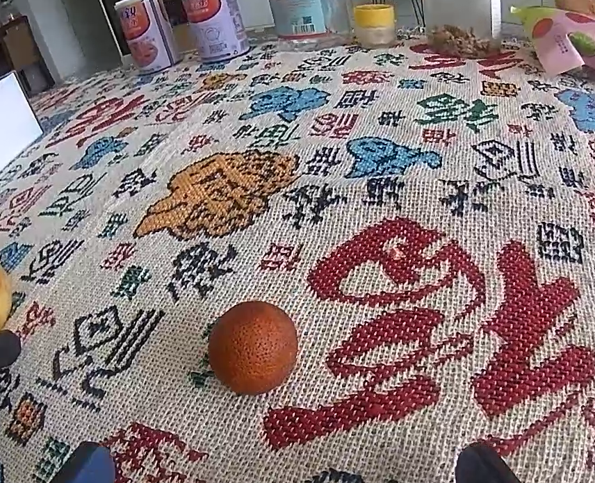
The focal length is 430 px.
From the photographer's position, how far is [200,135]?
32.9 centimetres

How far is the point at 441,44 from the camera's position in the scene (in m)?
0.40

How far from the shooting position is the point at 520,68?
354 millimetres

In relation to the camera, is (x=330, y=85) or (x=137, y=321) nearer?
(x=137, y=321)

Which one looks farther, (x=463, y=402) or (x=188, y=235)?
(x=188, y=235)

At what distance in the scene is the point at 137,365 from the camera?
16.4 cm

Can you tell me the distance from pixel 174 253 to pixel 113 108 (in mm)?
338

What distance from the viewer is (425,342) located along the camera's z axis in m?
0.15

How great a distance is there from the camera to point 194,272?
7.99 inches

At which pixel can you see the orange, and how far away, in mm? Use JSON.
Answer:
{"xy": [254, 347], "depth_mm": 132}

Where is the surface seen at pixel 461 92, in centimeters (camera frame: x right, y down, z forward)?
(13.2, -12.7, 31.8)

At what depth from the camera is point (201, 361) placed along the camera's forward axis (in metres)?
0.16

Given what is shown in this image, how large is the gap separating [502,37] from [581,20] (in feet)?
0.31

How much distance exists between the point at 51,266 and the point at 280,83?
26.2 centimetres

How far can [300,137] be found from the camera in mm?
291

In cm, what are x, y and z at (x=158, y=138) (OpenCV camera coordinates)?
(-11.6, -9.1, 34.7)

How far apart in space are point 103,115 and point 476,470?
0.50 metres

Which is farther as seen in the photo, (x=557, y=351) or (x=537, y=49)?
(x=537, y=49)
